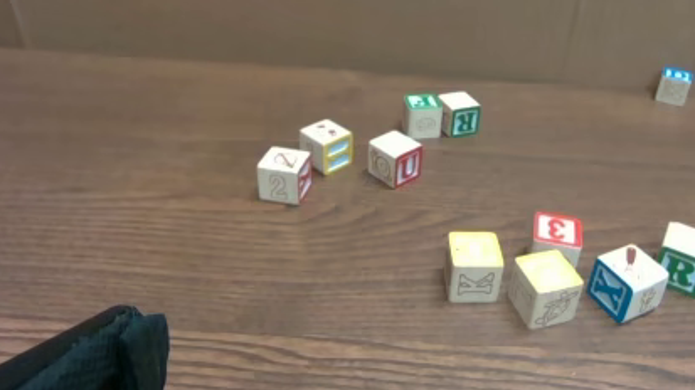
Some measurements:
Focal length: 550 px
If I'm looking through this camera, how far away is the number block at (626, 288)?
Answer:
Close to 311 millimeters.
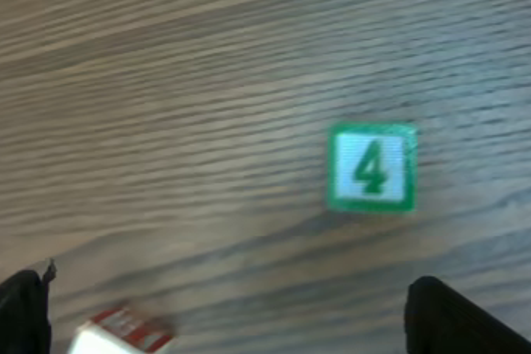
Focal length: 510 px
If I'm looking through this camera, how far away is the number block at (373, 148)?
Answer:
Close to 171 millimeters.
